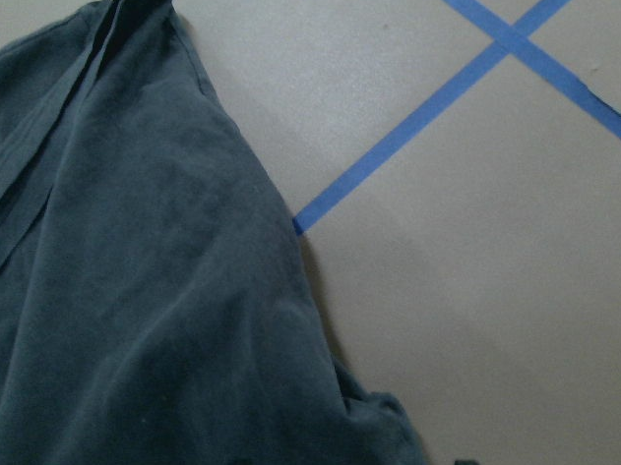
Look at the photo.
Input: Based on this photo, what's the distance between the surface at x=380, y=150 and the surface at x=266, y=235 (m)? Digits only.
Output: 0.068
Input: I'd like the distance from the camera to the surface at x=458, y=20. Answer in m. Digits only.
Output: 0.222
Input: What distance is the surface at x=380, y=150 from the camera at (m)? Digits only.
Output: 0.216
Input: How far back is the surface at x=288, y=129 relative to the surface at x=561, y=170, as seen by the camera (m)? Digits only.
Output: 0.044
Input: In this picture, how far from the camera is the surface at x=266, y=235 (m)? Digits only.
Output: 0.202
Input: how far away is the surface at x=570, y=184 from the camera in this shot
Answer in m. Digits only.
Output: 0.187
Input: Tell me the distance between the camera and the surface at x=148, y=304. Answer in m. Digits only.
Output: 0.214
